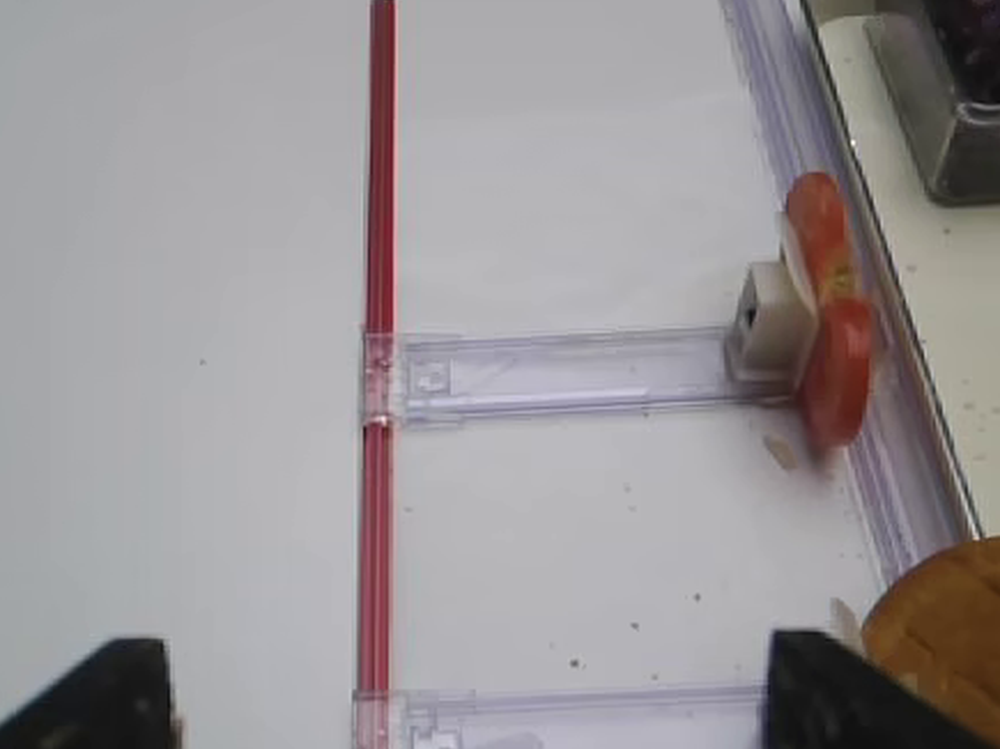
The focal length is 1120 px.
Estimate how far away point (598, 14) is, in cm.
51.9
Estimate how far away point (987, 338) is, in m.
0.407
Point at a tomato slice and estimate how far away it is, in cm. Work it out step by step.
Location: (833, 391)
Opposite edges: (830, 447), (839, 300)
Span in the image = √((839 − 830)² + (447 − 300)²) = 147 px
Actual span ≈ 4.6 cm
Depth = focal length × actual span ÷ span in the image = 1120 × 4.6 ÷ 147 = 35.0 cm
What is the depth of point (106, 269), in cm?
44.6
